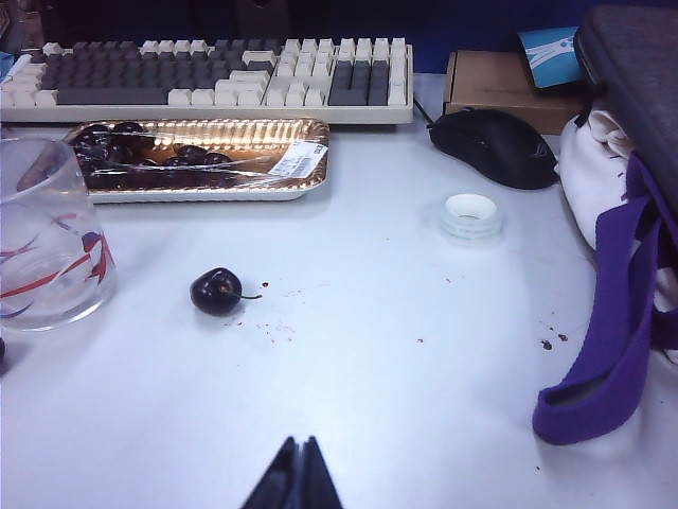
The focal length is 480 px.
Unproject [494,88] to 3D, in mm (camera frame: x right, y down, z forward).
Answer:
(159, -175, 514)

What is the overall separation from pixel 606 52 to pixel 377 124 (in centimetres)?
22.3

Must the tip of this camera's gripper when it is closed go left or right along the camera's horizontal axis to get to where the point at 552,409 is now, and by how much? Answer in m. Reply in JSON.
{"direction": "right", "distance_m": 0.099}

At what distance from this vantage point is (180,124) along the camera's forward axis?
0.47 m

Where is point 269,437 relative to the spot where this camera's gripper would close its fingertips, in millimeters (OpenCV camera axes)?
(-27, 51, 136)

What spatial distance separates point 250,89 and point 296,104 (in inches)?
2.15

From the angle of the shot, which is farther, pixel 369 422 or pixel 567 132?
pixel 567 132

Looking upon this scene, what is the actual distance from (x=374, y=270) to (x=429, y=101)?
31.3 cm

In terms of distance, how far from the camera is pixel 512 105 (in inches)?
18.83

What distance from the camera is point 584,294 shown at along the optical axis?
0.31 meters

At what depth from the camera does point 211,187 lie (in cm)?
37.5

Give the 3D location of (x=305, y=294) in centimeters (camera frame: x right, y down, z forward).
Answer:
(-2.5, 2.7, 31.0)

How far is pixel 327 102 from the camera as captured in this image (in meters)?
0.48

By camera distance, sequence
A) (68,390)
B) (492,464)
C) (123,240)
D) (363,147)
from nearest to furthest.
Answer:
1. (492,464)
2. (68,390)
3. (123,240)
4. (363,147)

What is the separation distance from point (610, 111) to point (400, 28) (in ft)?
1.14

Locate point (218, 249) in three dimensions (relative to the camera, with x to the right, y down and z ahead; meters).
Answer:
(-0.091, -0.002, 0.347)

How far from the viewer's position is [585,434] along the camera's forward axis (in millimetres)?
218

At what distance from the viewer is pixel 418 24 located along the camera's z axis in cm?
60.4

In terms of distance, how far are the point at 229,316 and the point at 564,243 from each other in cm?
23.9

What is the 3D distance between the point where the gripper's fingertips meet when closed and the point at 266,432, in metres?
0.15

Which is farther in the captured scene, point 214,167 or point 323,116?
point 323,116

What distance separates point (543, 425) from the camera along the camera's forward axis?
0.22 m

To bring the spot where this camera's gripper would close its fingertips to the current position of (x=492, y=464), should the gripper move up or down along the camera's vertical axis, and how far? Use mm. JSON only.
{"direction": "down", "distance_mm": 59}

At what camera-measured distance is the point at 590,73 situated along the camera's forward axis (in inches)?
14.41

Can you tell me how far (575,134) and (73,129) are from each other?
444 millimetres

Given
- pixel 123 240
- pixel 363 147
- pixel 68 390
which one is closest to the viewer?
pixel 68 390

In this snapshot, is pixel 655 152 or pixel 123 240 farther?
pixel 123 240
